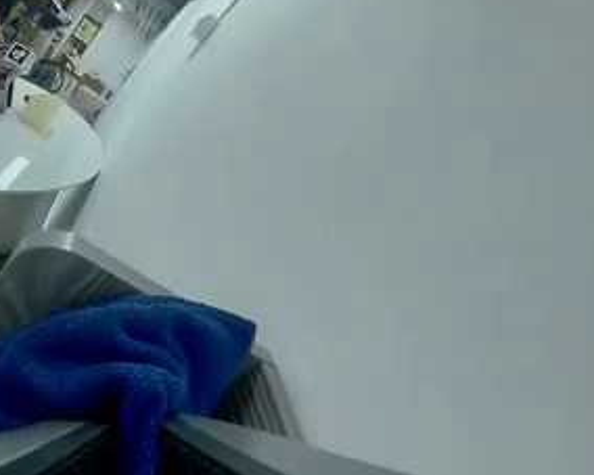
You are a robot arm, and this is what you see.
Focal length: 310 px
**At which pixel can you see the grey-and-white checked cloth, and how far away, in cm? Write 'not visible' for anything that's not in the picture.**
not visible

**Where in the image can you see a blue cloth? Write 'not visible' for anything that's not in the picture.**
(88,354)

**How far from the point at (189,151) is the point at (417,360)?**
about 40 centimetres

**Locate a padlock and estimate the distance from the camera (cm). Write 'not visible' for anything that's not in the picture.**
not visible

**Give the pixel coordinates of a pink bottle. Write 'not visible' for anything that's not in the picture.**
not visible

